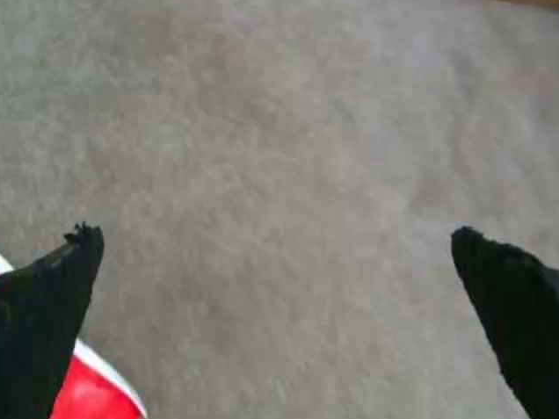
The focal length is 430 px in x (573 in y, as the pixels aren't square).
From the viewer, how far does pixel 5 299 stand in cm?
8.2

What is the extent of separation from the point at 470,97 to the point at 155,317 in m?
0.46

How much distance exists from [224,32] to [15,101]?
0.19 m

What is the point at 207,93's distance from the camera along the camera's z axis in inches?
14.90

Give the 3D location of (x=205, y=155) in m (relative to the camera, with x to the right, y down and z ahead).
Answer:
(-0.062, -0.033, 0.355)

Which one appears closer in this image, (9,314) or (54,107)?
(9,314)

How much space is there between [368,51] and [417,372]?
0.900ft

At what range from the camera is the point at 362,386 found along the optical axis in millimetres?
343

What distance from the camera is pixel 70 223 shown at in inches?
11.20

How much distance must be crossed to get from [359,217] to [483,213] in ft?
0.57

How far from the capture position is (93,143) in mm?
314

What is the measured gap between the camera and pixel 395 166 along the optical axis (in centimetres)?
45.5

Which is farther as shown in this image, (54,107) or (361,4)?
(361,4)

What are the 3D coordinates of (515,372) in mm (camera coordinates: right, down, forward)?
(54, 28, 102)

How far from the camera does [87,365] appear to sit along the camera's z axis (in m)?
0.24

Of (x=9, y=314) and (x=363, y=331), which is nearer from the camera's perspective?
(x=9, y=314)

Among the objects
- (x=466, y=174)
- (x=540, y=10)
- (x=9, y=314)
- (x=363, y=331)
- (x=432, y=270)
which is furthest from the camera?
(x=540, y=10)

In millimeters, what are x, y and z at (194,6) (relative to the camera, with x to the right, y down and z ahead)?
(-81, -144, 410)

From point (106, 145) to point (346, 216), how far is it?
21.2cm

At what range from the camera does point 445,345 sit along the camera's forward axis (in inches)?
15.65

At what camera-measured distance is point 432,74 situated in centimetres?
54.8

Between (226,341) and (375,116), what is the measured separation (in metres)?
0.26

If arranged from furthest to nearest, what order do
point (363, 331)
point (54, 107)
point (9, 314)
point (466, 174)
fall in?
point (466, 174)
point (363, 331)
point (54, 107)
point (9, 314)
